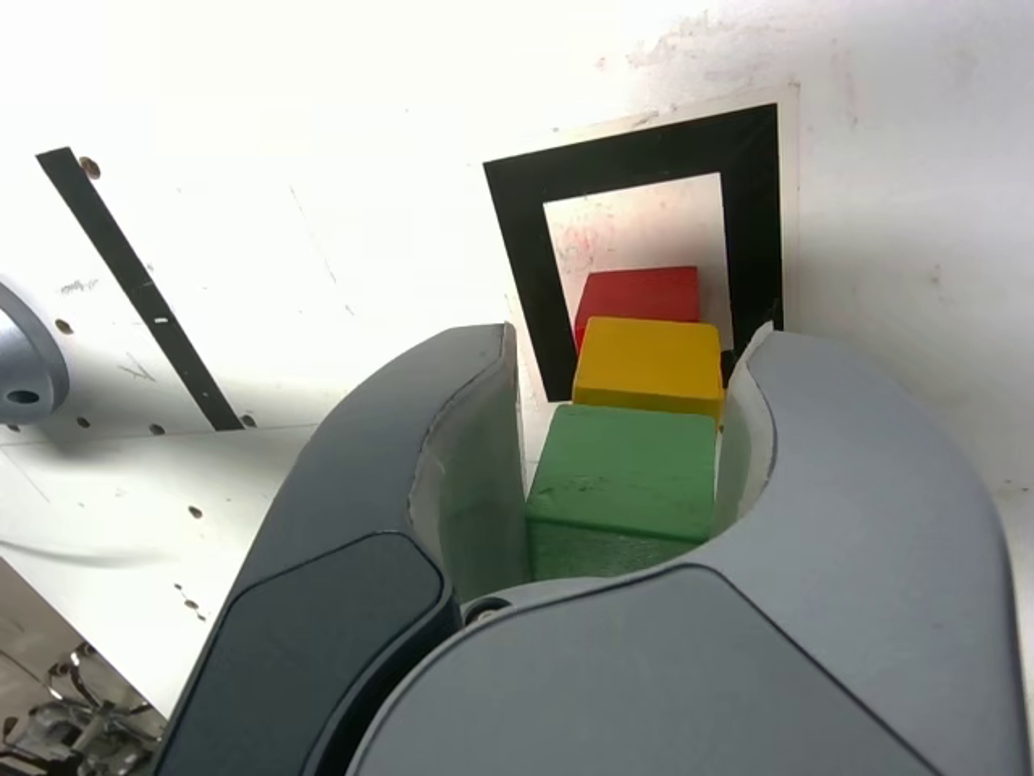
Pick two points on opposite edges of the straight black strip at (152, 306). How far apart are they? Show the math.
True size ≈ 14.8 cm
Endpoints: (52, 152), (233, 430)
Apparent size = √((233 - 52)² + (430 - 152)²) = 332 px
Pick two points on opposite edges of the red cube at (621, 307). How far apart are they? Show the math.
True size ≈ 4.1 cm
Endpoints: (577, 313), (699, 298)
Apparent size = √((699 - 577)² + (313 - 298)²) = 123 px
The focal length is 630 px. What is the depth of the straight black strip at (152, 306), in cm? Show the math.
Depth = focal length · true size / apparent size = 630 · 14.8 / 332 = 28.1 cm
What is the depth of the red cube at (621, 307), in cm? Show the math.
Depth = focal length · true size / apparent size = 630 · 4.1 / 123 = 21.0 cm
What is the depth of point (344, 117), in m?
0.224
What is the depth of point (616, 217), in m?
0.224
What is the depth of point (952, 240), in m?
0.204
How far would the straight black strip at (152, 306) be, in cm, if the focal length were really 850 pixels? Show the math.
Depth = focal length · true size / apparent size = 850 · 14.8 / 332 = 37.9 cm
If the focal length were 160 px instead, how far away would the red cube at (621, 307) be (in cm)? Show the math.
Depth = focal length · true size / apparent size = 160 · 4.1 / 123 = 5.3 cm
